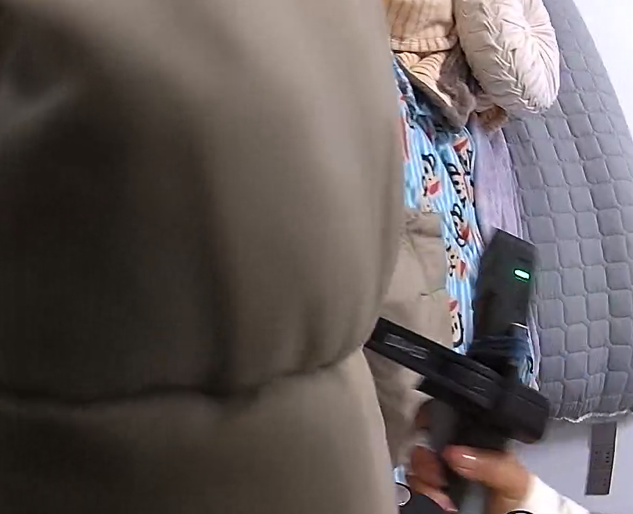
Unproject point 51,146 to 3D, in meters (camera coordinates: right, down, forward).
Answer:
(-0.029, -0.013, 0.040)

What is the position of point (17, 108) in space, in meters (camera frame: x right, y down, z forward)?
(-0.035, -0.020, 0.041)

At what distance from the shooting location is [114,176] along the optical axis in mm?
41

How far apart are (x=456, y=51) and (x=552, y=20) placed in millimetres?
702

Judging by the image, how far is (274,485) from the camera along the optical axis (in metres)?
0.04

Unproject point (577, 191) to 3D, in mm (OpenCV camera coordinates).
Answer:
(718, -195, 1015)

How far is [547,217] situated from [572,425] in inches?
24.71

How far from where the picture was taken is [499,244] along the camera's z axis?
215 millimetres

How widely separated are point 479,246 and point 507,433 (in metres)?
0.60

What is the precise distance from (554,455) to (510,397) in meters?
1.21

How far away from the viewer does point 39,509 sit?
37 mm

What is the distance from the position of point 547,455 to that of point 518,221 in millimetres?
725

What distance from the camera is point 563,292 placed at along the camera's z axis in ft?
3.28

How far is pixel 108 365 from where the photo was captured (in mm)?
42

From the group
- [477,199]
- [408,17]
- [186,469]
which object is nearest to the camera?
[186,469]

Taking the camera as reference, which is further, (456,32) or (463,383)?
(456,32)

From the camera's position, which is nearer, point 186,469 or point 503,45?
point 186,469

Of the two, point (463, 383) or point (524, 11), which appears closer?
point (463, 383)

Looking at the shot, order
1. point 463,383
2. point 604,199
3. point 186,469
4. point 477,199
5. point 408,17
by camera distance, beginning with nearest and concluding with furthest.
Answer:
1. point 186,469
2. point 463,383
3. point 408,17
4. point 477,199
5. point 604,199

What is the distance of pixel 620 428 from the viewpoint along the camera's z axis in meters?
0.96

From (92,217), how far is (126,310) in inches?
0.43

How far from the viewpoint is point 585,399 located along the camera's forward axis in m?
0.94

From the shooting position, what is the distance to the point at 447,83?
2.300ft
